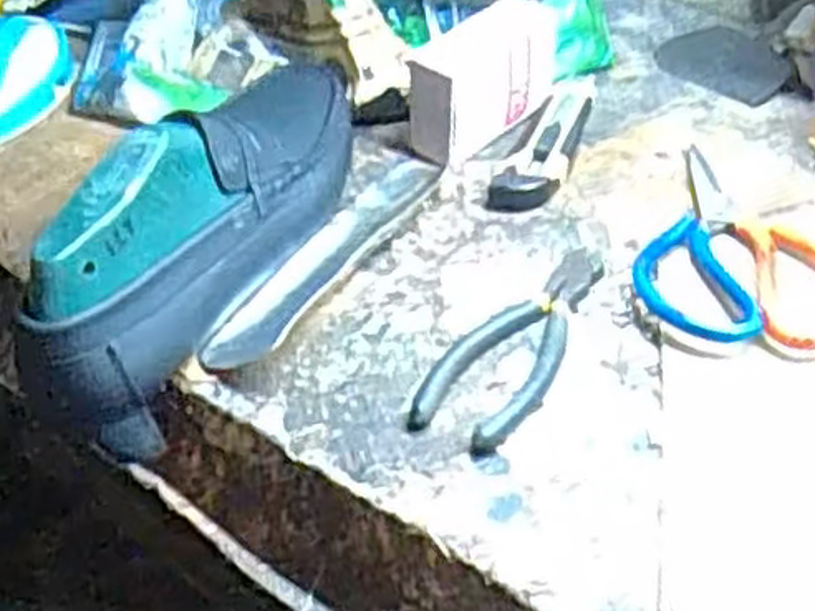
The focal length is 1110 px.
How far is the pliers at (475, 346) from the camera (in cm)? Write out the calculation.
Edge pixels: (593, 249), (415, 432)
Real size across the line of sight ≈ 12.3 cm
Size in the image = √((593 − 415)² + (432 − 249)²) = 255 px
Depth = focal length × real size ÷ size in the image = 1110 × 12.3 ÷ 255 = 53.5 cm
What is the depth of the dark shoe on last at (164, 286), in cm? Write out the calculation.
Edge pixels: (310, 62), (54, 421)
Real size across the line of sight ≈ 23.1 cm
Size in the image = √((310 − 54)² + (421 − 62)²) = 441 px
Depth = focal length × real size ÷ size in the image = 1110 × 23.1 ÷ 441 = 58.1 cm
